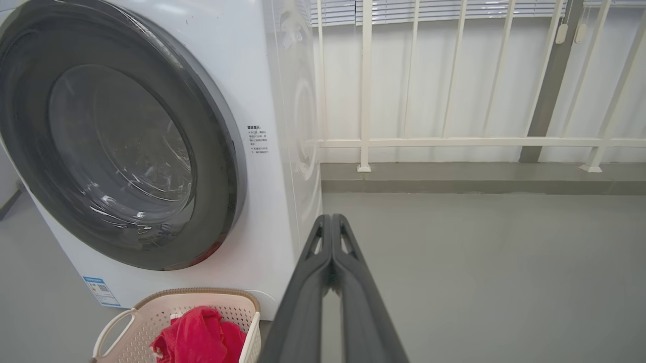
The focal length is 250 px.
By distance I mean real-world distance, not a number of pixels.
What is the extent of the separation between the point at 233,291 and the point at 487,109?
1.386 m

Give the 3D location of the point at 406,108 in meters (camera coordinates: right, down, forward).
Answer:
(0.464, -0.494, 1.349)

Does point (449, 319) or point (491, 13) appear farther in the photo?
point (491, 13)

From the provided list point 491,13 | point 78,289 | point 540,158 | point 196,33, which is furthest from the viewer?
point 540,158

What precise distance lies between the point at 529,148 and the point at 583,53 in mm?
471

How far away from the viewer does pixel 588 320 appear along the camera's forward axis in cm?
58.4

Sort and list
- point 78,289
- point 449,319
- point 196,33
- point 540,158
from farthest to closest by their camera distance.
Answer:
point 540,158
point 78,289
point 449,319
point 196,33

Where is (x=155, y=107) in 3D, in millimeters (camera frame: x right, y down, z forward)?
(-292, -163, 436)

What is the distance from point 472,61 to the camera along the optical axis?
1.159 metres

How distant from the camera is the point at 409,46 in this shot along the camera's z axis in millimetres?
1229

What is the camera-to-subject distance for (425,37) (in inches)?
46.58

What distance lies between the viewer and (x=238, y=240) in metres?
0.513

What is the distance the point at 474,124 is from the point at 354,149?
642mm

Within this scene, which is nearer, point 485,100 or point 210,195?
point 210,195

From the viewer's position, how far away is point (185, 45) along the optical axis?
0.361 m

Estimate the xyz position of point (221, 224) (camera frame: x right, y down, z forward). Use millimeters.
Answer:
(-179, 46, 451)

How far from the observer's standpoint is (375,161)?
1.530m

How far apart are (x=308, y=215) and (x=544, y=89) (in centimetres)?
130.3

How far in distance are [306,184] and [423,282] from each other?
18.46 inches

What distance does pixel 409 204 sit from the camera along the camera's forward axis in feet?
3.938

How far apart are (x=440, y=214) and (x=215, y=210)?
979mm

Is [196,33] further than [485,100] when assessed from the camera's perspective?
No

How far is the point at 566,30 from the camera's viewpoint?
1.007 meters
